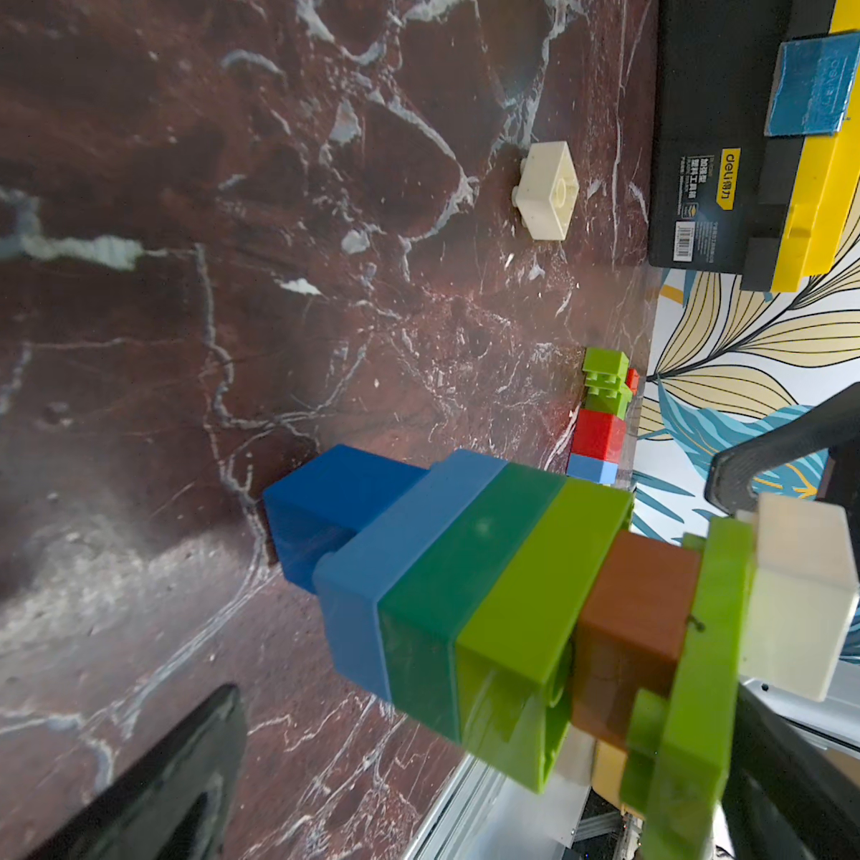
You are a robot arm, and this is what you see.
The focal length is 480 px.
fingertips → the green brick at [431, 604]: 0.02 metres
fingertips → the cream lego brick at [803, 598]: 0.08 metres
